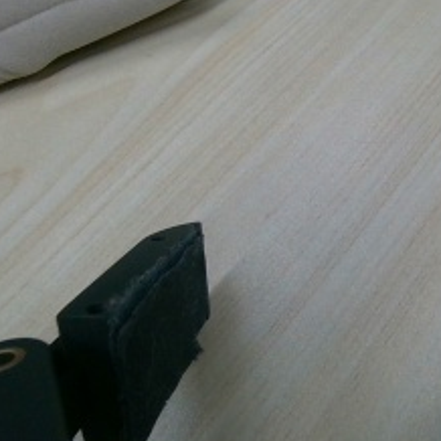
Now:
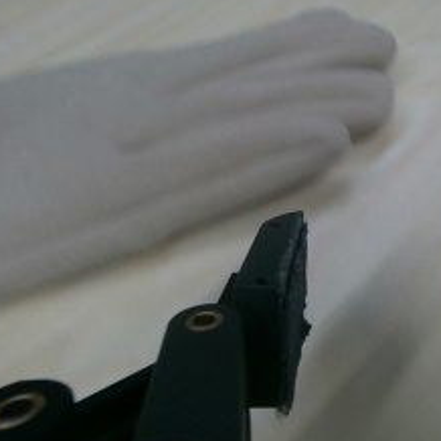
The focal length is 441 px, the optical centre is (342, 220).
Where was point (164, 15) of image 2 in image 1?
out of view
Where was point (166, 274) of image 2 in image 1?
[50, 101]
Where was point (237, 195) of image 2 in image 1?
[119, 22]
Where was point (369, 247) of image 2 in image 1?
[255, 62]
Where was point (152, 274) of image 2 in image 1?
[35, 103]
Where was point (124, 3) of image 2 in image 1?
out of view
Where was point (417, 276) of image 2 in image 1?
[303, 80]
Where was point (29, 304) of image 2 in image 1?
out of view
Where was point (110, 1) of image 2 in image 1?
out of view
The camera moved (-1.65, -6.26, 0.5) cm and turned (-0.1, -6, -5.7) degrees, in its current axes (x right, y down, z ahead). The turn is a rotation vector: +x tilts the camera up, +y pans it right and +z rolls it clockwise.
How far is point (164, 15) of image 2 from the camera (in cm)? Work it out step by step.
Match in image 1: out of view, so can't triangulate
Depth by eye ≈ 19.7 cm
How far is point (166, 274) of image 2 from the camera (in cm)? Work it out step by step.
Match in image 1: (50, 101)
Lens distortion: small
Without the rotation = (50, 101) rotated by (0.1, 6, 5.7) degrees = (124, 83)
Disparity in y = 83 - 274 = -191 px
Pixels from centre = 83 - 220 = -137 px
Depth = (focal length · move down - pixels from centre · move ahead) / disparity = (441 · (-6.26) - (-137) · 0.5) / (-191) = (-2760.66 - (-68.5)) / (-191) = -2692.16 / (-191) = 14.1 cm
